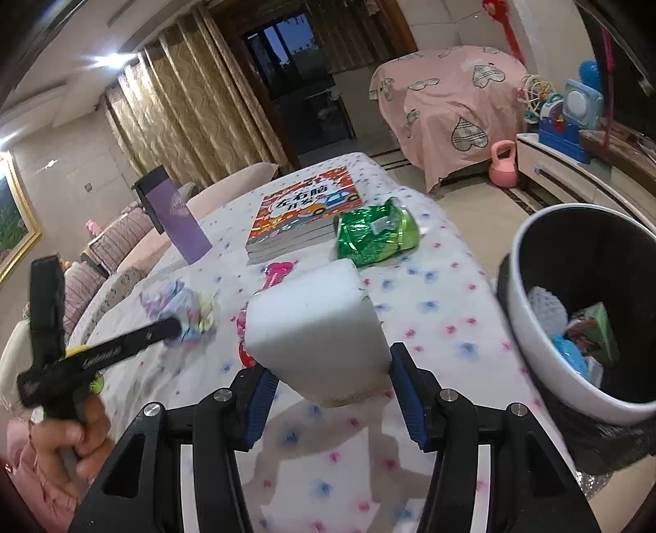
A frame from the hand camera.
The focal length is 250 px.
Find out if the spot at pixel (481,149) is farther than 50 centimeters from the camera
Yep.

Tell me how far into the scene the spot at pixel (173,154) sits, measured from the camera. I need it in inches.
74.2 inches.

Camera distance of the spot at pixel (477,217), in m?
0.991 meters.

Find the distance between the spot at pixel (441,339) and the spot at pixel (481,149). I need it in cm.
131.0 centimeters.

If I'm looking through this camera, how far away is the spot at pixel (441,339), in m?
0.156 meters.

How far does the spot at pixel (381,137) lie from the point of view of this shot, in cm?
272.0 centimeters.

